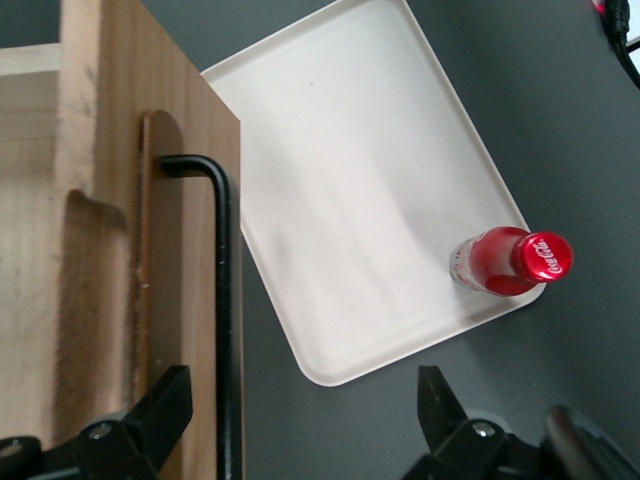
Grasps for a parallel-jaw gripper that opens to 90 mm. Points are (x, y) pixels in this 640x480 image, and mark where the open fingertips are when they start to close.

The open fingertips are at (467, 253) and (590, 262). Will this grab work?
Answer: Yes

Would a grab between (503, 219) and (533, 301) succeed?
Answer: Yes

